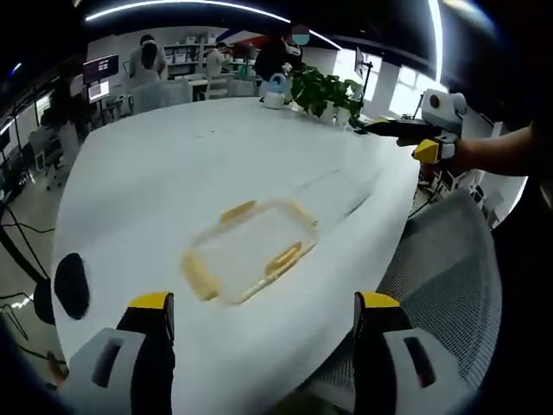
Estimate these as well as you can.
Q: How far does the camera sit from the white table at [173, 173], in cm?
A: It's roughly 34cm from the lens.
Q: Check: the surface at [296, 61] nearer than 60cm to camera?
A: No
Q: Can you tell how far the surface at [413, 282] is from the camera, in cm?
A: Roughly 22cm.
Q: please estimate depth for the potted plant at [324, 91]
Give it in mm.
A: Somewhere near 677mm.
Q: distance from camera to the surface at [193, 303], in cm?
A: Depth: 17cm.
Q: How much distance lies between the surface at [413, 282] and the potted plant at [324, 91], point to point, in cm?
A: Roughly 80cm.
